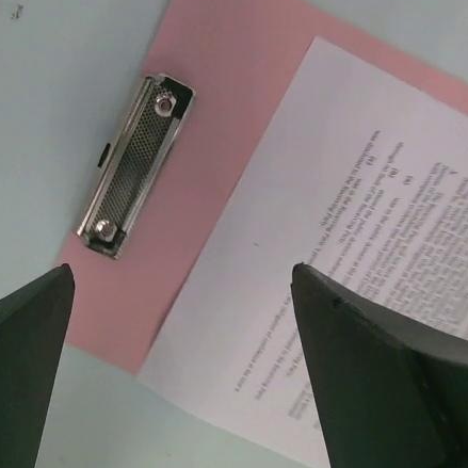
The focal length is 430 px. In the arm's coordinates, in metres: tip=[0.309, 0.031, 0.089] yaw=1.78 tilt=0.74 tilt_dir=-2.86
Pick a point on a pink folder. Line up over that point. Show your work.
Pink folder: pixel (236, 35)
Going straight down, the gripper lands at: (192, 227)
Offset right in the picture ~ 0.023 m
Offset up in the picture ~ 0.098 m
Picture right, in the arm's axes = (cos(yaw), sin(yaw)) = (cos(1.78), sin(1.78)) = (-0.208, 0.978)
Picture up, in the arm's axes = (-sin(yaw), cos(yaw)) = (-0.978, -0.208)
Move = offset right * picture right + offset up * picture up = 0.023 * (-0.208, 0.978) + 0.098 * (-0.978, -0.208) = (-0.101, 0.002) m
Target = tip + move = (0.309, 0.031) + (-0.101, 0.002) = (0.208, 0.033) m
Length of the move = sqrt((-0.101)**2 + 0.002**2) = 0.101 m
Already lined up (within 0.02 m)? 0.101 >= 0.02, so no
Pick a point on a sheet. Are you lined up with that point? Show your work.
Sheet: pixel (375, 184)
Going straight down, the gripper lands at: (192, 227)
Offset right in the picture ~ 0.097 m
Offset up in the picture ~ 0.022 m
Picture right, in the arm's axes = (cos(yaw), sin(yaw)) = (cos(1.78), sin(1.78)) = (-0.208, 0.978)
Picture up, in the arm's axes = (-sin(yaw), cos(yaw)) = (-0.978, -0.208)
Move = offset right * picture right + offset up * picture up = 0.097 * (-0.208, 0.978) + 0.022 * (-0.978, -0.208) = (-0.042, 0.090) m
Target = tip + move = (0.309, 0.031) + (-0.042, 0.090) = (0.267, 0.121) m
Length of the move = sqrt((-0.042)**2 + 0.090**2) = 0.099 m
Lined up (within 0.02 m)? 0.099 >= 0.02, so no
